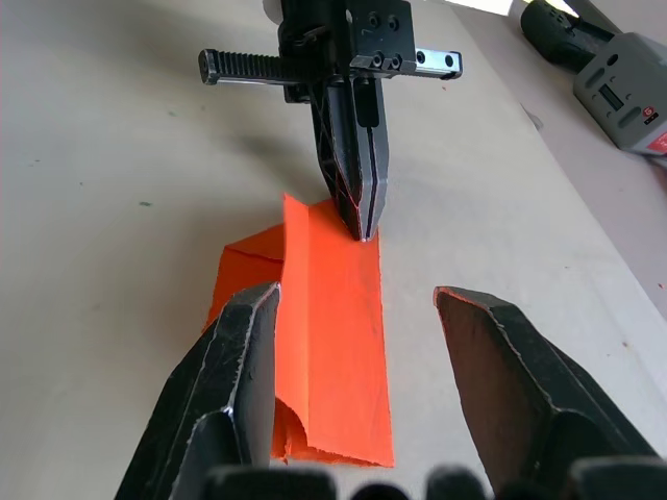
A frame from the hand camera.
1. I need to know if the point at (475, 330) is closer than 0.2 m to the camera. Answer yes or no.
Yes
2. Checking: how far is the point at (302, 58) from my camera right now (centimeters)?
18.7
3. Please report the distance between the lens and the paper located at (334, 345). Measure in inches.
6.4
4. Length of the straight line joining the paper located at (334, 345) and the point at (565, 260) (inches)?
7.2
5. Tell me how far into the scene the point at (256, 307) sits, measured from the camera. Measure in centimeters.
8.0
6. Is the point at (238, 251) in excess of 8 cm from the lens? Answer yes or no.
Yes
